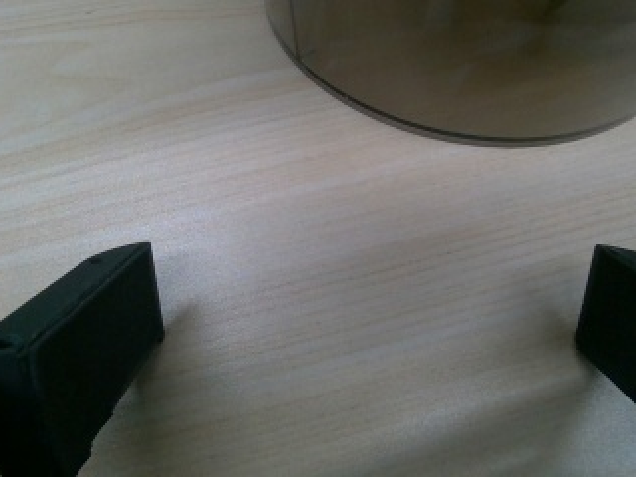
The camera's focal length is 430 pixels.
Question: For this image, determine the depth of the spot at pixel column 334, row 267. (Unit: mm)
Answer: 101mm

Question: closer to camera: the spot at pixel column 545, row 179 or the spot at pixel column 96, row 418?
Answer: the spot at pixel column 96, row 418

Question: What's the distance from my viewpoint to the spot at pixel column 617, row 299, in mm?
Answer: 74mm

